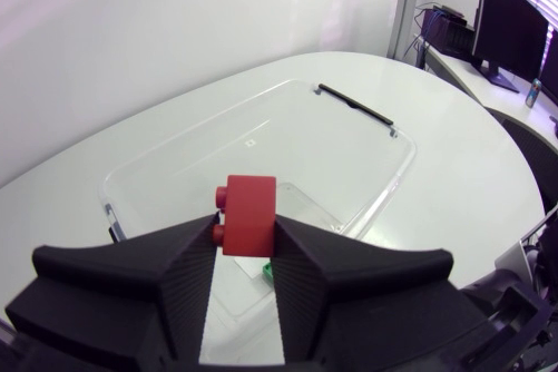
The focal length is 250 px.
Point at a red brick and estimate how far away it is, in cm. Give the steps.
Position in the image: (251, 209)
Endpoints: (242, 257), (246, 175)
Apparent size = √((246 − 242)² + (257 − 175)²) = 82 px
Real size ≈ 3.4 cm
Distance = focal length × real size ÷ apparent size = 250 × 3.4 ÷ 82 = 10.4 cm
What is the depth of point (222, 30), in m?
0.62
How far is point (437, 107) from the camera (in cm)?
58.2
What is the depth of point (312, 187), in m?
0.41
